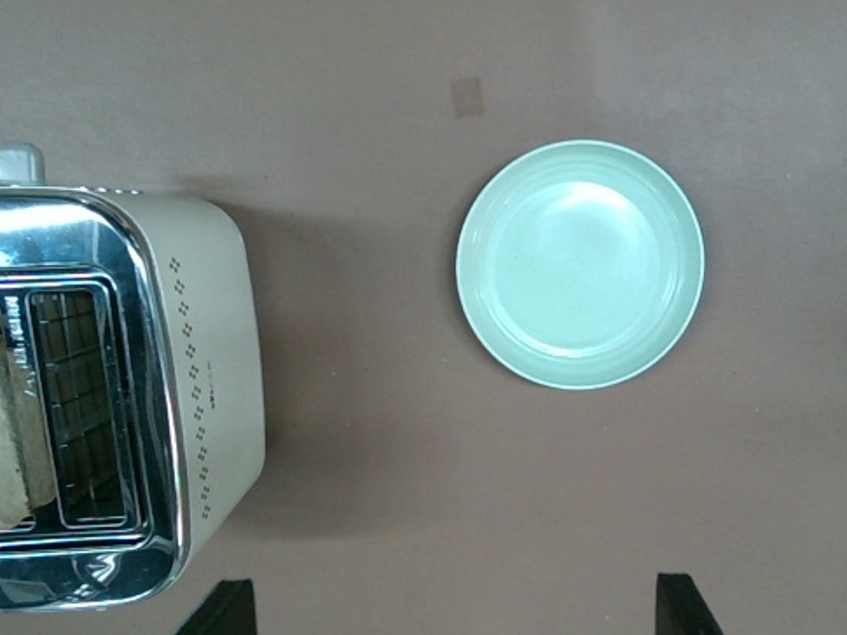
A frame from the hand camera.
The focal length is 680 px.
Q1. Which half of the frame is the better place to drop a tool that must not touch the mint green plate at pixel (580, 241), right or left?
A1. left

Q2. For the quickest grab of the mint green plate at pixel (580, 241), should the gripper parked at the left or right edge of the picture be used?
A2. right

